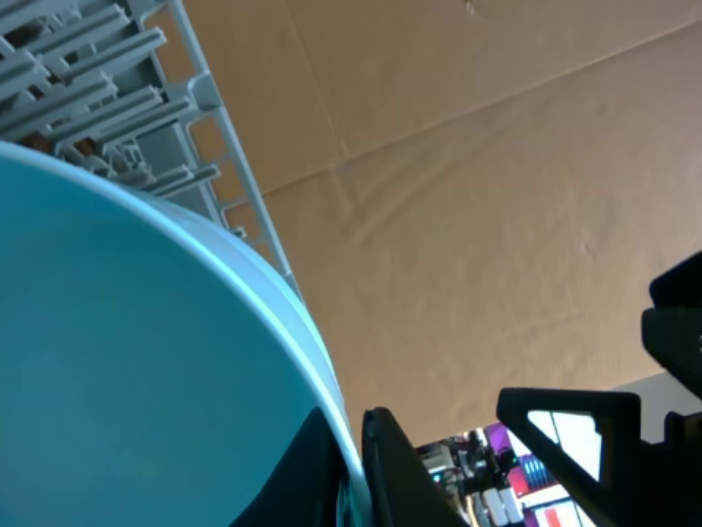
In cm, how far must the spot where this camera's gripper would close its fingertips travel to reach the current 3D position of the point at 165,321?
4.9

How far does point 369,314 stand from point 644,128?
1.276ft

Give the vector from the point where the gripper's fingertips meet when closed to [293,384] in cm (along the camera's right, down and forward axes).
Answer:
(-1.2, -0.7, 1.1)

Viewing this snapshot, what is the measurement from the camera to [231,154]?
0.410m

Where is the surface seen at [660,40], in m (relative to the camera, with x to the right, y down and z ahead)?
(0.336, -0.242, 0.510)

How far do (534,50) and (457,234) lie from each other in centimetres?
22.4

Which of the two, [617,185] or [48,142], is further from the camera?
[617,185]

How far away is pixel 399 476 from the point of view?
0.065 metres

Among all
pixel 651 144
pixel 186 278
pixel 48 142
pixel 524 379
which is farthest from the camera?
pixel 524 379

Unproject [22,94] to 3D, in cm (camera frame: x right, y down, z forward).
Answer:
(-20.1, -10.3, 28.9)

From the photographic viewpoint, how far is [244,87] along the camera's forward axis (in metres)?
0.568

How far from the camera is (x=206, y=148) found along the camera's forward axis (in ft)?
1.358

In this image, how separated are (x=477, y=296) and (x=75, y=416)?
1.759 ft

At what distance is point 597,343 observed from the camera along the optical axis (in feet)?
1.976

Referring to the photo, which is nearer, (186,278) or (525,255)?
(186,278)

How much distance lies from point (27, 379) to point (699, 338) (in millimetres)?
186

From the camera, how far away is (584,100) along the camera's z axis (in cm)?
53.2

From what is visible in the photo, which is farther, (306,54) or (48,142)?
(306,54)

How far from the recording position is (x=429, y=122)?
0.557 metres

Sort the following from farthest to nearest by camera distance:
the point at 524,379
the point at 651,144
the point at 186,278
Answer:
the point at 524,379, the point at 651,144, the point at 186,278

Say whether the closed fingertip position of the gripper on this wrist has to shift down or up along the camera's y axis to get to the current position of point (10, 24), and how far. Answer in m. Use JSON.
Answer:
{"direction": "up", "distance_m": 0.167}

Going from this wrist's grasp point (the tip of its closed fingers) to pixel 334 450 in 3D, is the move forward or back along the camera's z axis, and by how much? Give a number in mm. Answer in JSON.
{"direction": "back", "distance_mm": 19}

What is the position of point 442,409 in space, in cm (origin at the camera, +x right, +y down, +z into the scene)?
(12.4, 19.8, 64.5)

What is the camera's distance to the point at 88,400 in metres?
0.119

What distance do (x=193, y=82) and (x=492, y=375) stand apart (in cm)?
49.3

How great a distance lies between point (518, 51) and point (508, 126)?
8.1 centimetres

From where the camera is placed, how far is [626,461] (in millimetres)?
219
